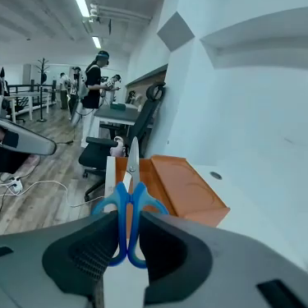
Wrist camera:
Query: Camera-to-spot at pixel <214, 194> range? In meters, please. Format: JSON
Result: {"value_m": 0.338}
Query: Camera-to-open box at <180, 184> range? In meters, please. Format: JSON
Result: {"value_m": 0.344}
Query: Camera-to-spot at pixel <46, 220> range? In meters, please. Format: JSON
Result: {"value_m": 0.773}
